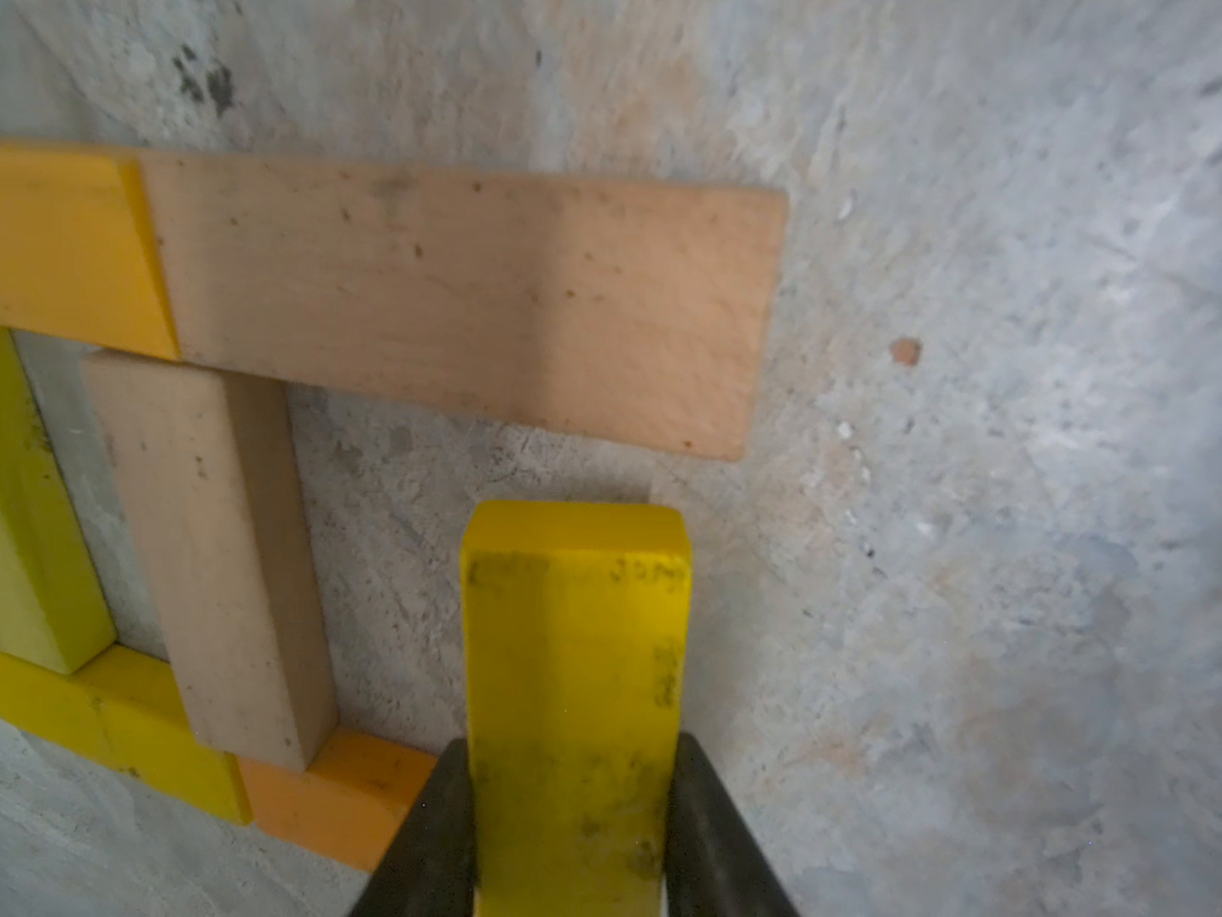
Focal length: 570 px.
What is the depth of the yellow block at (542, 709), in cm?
7.6
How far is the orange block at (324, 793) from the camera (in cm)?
13.3
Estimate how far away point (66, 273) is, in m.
0.090
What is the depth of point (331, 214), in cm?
7.5
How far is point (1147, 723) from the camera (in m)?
0.082
